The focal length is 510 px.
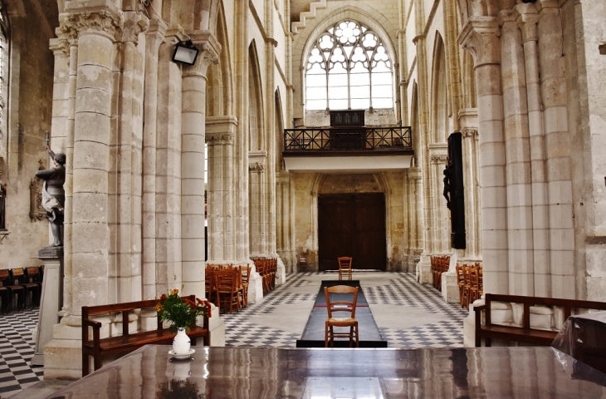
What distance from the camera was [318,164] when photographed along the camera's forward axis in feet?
70.5

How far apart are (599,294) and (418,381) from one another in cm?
386

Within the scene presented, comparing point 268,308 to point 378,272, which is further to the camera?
point 378,272

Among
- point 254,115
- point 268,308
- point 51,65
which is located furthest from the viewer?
point 254,115

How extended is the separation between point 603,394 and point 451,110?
11440 mm

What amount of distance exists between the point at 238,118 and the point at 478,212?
6571 millimetres

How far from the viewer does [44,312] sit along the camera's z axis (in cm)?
654

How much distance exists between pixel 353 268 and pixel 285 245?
13.3 ft

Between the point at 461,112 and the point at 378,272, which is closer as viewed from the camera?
the point at 461,112

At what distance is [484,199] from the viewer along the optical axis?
22.2 feet

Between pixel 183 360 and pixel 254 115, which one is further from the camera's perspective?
pixel 254 115

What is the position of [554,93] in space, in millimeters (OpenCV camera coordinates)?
(3055, -1288, 6199)

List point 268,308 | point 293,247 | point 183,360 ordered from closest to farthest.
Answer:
point 183,360, point 268,308, point 293,247

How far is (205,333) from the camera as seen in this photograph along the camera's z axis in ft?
19.9

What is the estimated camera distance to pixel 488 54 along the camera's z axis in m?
6.86

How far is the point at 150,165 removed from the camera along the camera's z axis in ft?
21.2

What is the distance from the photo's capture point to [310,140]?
22594 millimetres

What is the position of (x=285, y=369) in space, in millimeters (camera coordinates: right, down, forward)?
(-101, 1005, 3016)

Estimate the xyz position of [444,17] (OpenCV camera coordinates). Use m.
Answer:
(3.84, -4.95, 13.83)

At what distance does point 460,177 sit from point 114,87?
5.75 m

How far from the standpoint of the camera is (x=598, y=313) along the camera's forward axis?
2.90 m

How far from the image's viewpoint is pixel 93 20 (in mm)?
5855

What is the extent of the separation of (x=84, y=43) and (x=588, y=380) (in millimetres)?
5811
